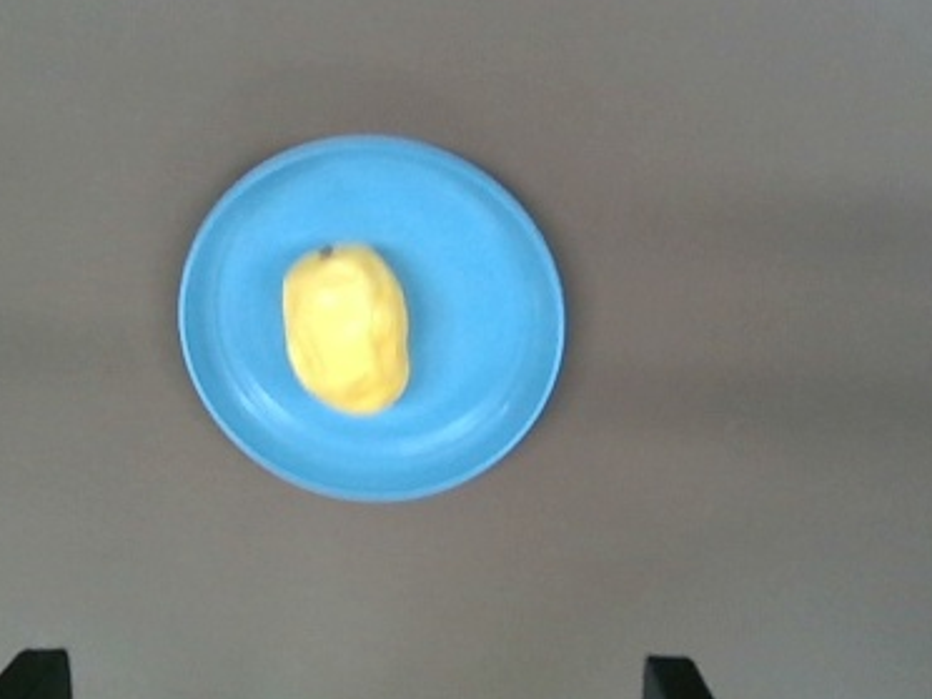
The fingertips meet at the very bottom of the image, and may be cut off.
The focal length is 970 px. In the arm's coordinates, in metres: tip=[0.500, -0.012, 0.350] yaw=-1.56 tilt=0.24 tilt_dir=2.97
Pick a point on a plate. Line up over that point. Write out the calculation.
Plate: pixel (489, 399)
Going straight down, the gripper lands at: (430, 205)
Gap right in the picture ≈ 0.031 m
Gap up in the picture ≈ -0.106 m
Picture right, in the arm's axes = (cos(yaw), sin(yaw)) = (cos(-1.56), sin(-1.56)) = (0.011, -1.000)
Picture up, in the arm's axes = (-sin(yaw), cos(yaw)) = (1.000, 0.011)
Move = gap right * picture right + gap up * picture up = 0.031 * (0.011, -1.000) + (-0.106) * (1.000, 0.011) = (-0.106, -0.032) m
Goal = tip + move = (0.500, -0.012) + (-0.106, -0.032) = (0.394, -0.044) m
Distance to move = sqrt((-0.106)^2 + (-0.032)^2) = 0.111 m
Lined up already (within 0.02 m)? 0.111 >= 0.02, so no
